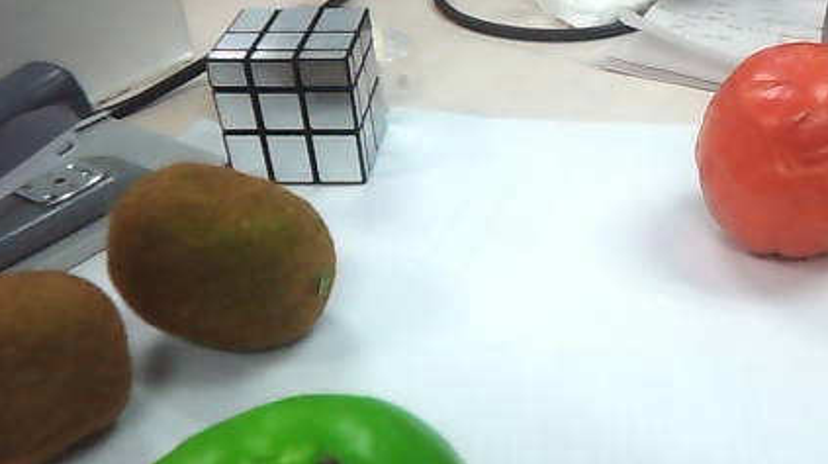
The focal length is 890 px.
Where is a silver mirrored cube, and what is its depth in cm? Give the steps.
Position in the image: (292, 71)
Endpoints: (297, 8), (297, 183)
Span in pixels = 183 - 8 = 175 px
Actual span ≈ 7.6 cm
Distance = focal length * actual span / span in pixels = 890 * 7.6 / 175 = 38.7 cm
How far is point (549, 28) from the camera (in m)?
0.530
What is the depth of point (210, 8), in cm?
56.0
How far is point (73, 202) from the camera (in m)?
0.351
